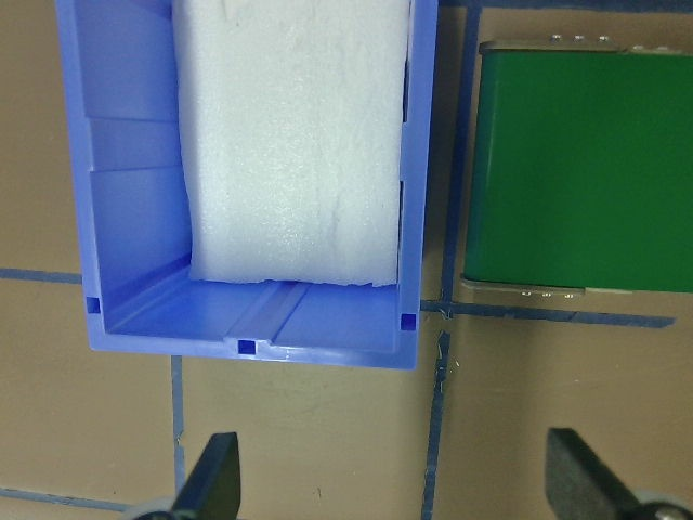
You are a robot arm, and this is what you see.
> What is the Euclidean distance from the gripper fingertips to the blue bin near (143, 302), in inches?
~9.7 inches.
